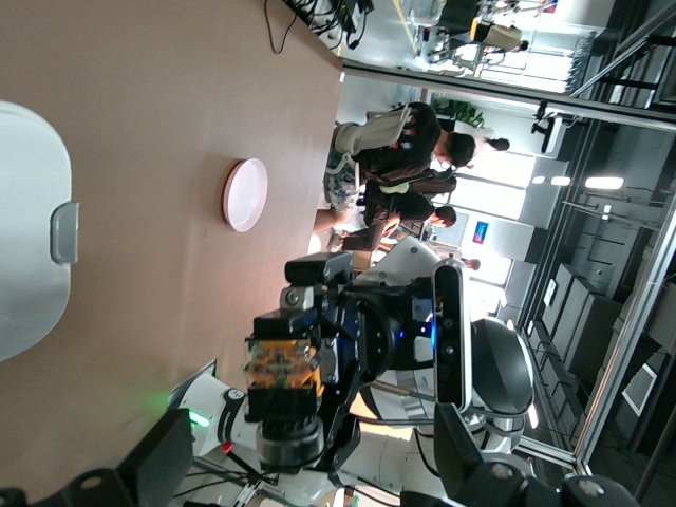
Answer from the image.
Operator: How far away from the viewer does the point at <325, 487> sit? No need to be exact. Tell me briefly.
Robot: The camera depth at the point at <325, 487> is 87 centimeters.
Operator: From the camera, how far is the switch at <283, 364>? No need to be exact. Use a full sentence.
Robot: The estimated depth of the switch at <283, 364> from the camera is 26 centimeters.
Operator: Find the depth of the point at <181, 45>. No need to be exact. Tell me briefly.
Robot: The camera depth at the point at <181, 45> is 71 centimeters.
Operator: Which has more distance from the camera: the point at <285, 368> or the point at <114, 389>? Use a full sentence.
Robot: Comparing the point at <114, 389> with the point at <285, 368>, the object at greater depth is the point at <114, 389>.
